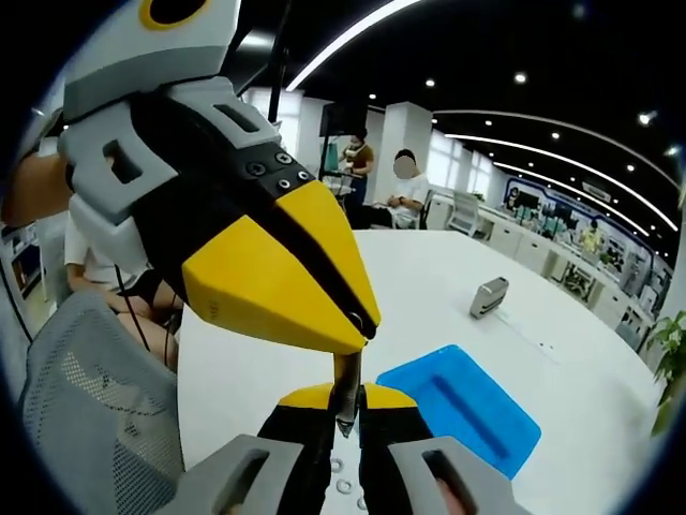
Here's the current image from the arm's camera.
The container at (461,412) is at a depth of 0.2 m.
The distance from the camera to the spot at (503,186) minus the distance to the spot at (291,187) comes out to 4.9 m.
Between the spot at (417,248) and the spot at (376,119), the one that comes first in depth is the spot at (417,248).
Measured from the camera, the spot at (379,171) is 3.7 m away.
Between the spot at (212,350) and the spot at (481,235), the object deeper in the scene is the spot at (481,235).
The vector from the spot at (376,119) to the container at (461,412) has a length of 4.8 m.
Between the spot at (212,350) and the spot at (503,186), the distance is 7.1 m.
